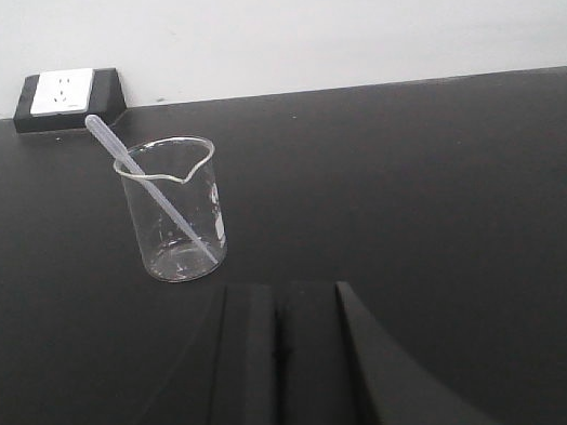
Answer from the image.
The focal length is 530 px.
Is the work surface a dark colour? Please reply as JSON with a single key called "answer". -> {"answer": "yes"}
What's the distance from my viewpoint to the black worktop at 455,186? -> 52.5 cm.
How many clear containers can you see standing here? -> Just one
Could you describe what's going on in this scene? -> A clear beaker with a pouring lip stands on a black worktop, with a pale, slender rod or tube leaning inside it. Behind it, an electrical outlet with a white faceplate sits in a black housing at the left, in front of a white wall. The dark gripper's fingers appear at the bottom edge, and the rest of the worktop is mostly bare.
